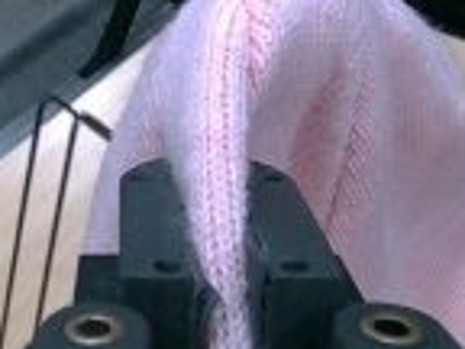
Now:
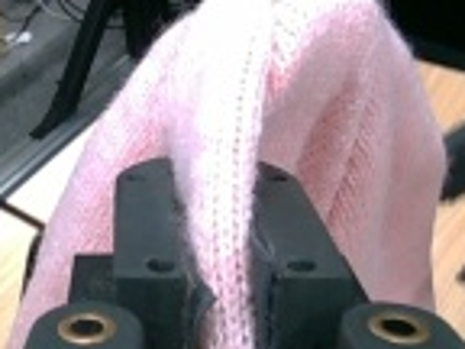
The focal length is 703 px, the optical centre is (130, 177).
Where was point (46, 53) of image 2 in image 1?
out of view
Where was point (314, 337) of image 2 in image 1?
on the gripper
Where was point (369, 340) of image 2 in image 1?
on the gripper
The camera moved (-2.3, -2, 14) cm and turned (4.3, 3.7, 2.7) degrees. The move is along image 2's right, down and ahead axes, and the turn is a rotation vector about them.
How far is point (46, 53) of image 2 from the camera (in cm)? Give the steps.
Match in image 1: out of view, so can't triangulate
Estimated depth ≈ 168.5 cm
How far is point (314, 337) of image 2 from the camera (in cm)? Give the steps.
Match in image 1: it moves with the camera, so can't triangulate
Estimated depth ≈ 8.0 cm
